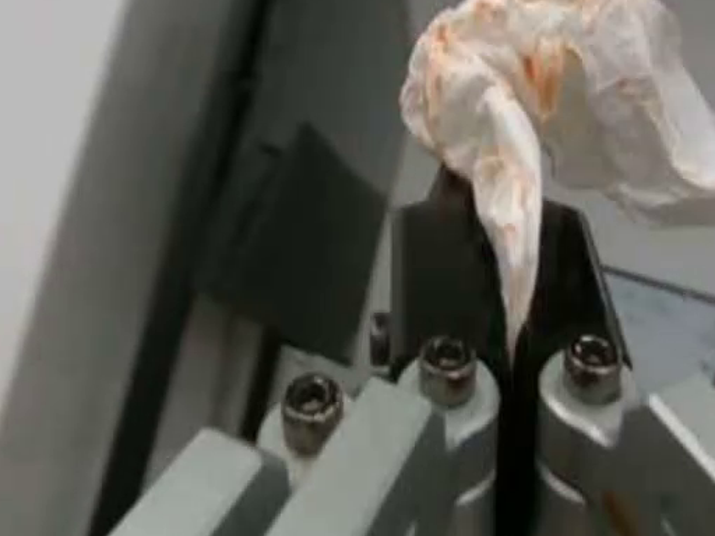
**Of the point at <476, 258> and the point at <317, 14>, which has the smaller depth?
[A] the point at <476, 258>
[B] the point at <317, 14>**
[A] the point at <476, 258>

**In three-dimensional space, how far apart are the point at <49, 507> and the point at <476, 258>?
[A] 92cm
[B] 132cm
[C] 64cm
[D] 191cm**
[A] 92cm

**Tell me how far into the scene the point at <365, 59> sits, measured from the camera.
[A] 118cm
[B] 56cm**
[A] 118cm

